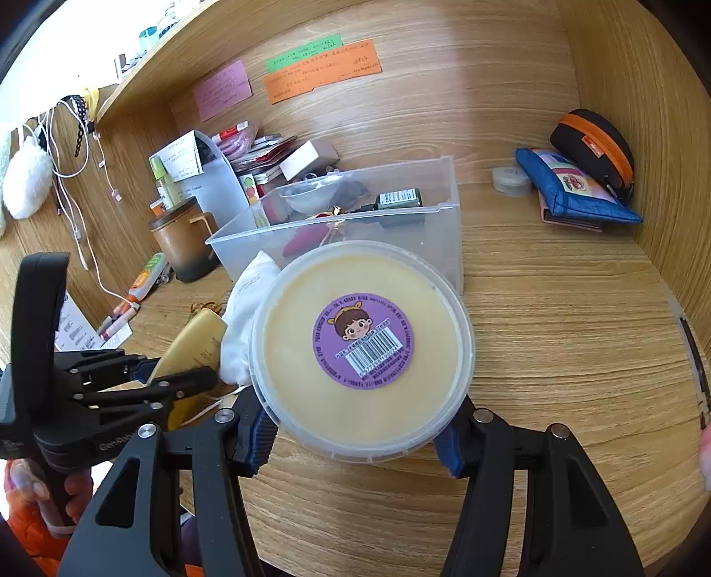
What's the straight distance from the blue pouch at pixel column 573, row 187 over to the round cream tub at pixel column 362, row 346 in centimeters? The segment joining the blue pouch at pixel column 573, row 187 and the round cream tub at pixel column 362, row 346 has a length of 29 centimeters.
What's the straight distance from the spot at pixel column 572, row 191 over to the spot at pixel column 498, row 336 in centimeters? The segment joining the spot at pixel column 572, row 191 and the spot at pixel column 498, row 336 has a length of 19 centimeters.
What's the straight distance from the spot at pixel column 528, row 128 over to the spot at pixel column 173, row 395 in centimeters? The segment joining the spot at pixel column 528, row 128 and the spot at pixel column 173, row 395 has a length of 54 centimeters.
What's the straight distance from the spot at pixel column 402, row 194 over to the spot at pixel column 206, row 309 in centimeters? The segment joining the spot at pixel column 402, row 194 and the spot at pixel column 206, row 309 has a length of 24 centimeters.
